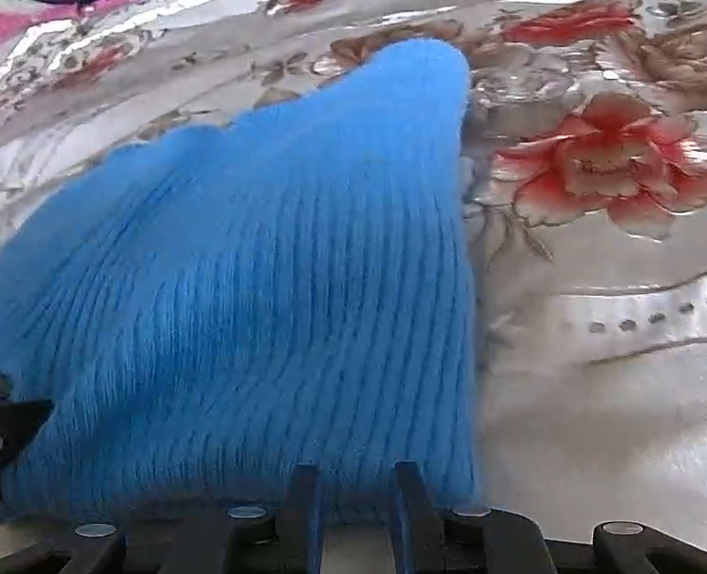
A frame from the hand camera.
Not the pixel distance, the real one: how far is pixel (362, 41) from pixel (649, 60)?
Answer: 8.2 inches
Not the pixel distance, the real one: how far is pixel (327, 175) from pixel (285, 220)?
Answer: 1.0 inches
Not the pixel distance, the real one: how far is pixel (448, 408) from pixel (677, 492)?
Answer: 2.6 inches
Quick one: depth of pixel (285, 220)?
Answer: 8.4 inches
How far is pixel (649, 60) from where the picture was taken?
Answer: 13.8 inches
Can you tell how far pixel (424, 540) is from the camera?
Answer: 3.7 inches
pixel (327, 175) vs pixel (448, 408), which is further away
Answer: pixel (327, 175)
Which object has the greater depth, pixel (677, 492) or pixel (362, 41)?
Answer: pixel (362, 41)
